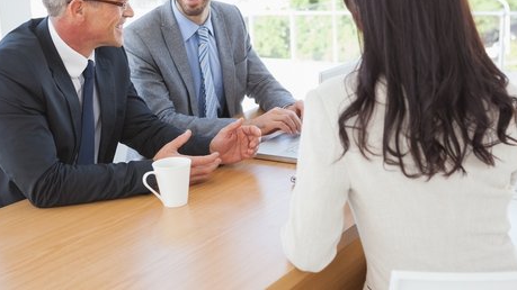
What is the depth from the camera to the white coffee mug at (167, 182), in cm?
154.5
